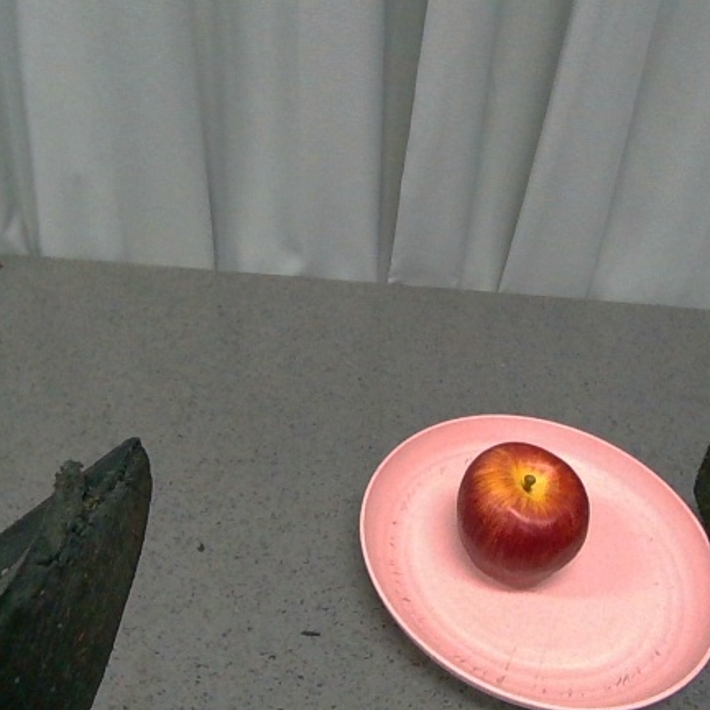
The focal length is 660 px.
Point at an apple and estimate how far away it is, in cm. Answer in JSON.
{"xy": [520, 497], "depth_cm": 38.6}
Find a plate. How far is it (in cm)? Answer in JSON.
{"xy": [623, 625], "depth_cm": 39.2}
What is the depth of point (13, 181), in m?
0.754
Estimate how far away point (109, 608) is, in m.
0.087
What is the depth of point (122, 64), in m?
0.651
